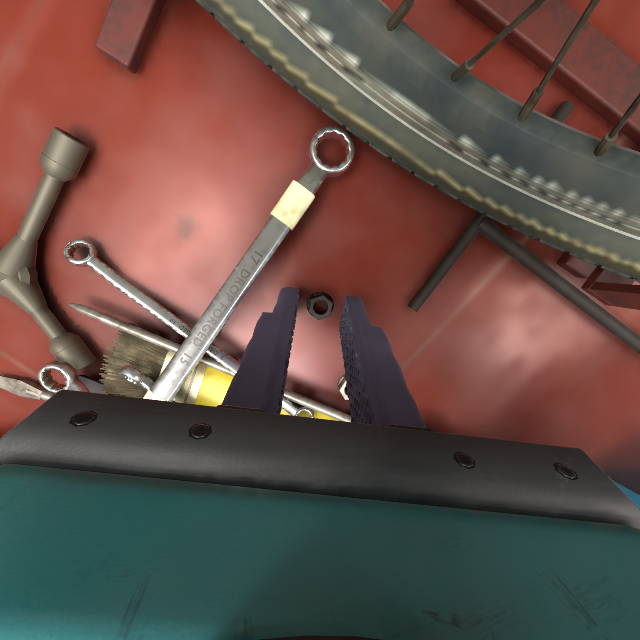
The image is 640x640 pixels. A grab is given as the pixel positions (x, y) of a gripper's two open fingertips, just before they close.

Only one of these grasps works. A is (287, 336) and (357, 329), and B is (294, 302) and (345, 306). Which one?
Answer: B

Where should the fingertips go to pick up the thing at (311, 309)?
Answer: [[292, 309], [348, 300]]

